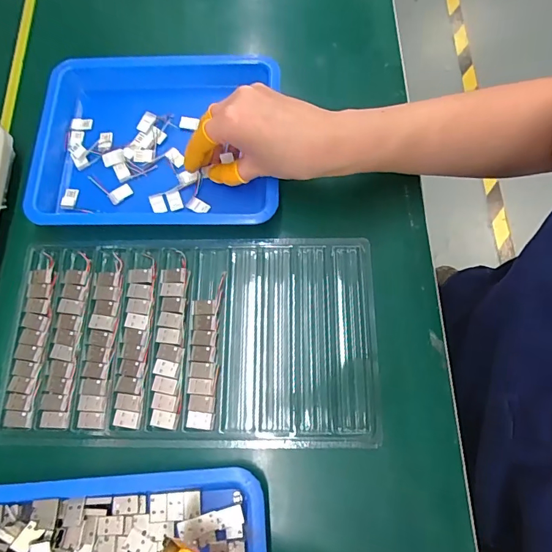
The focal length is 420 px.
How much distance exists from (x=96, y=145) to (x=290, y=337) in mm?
254

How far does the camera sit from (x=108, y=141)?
396mm

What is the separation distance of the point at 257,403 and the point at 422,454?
0.417 feet

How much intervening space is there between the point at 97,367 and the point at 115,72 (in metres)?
0.279

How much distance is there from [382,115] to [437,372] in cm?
20.1

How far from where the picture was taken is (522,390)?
8.96 inches

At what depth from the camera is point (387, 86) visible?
41.4cm

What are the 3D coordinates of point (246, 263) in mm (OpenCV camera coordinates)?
(-25, -11, 356)

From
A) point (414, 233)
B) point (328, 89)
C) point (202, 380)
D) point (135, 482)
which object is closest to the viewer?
point (135, 482)

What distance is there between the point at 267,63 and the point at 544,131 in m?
0.242

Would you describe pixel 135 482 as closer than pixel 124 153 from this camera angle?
Yes

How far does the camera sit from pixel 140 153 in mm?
390

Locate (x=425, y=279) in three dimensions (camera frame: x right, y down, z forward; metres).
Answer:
(0.125, 0.003, 0.349)

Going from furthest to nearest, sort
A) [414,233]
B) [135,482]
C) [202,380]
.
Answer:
[414,233]
[202,380]
[135,482]

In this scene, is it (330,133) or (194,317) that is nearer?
(330,133)

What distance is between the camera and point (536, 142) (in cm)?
33.3

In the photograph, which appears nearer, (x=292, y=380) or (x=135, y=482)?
(x=135, y=482)

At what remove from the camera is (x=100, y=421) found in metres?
0.319

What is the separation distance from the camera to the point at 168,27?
1.509ft

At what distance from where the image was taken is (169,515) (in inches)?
11.67

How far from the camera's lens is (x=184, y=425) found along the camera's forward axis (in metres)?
0.315

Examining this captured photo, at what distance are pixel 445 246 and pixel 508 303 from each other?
999 millimetres

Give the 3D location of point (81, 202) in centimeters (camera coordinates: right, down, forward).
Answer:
(-17.5, -6.7, 37.9)
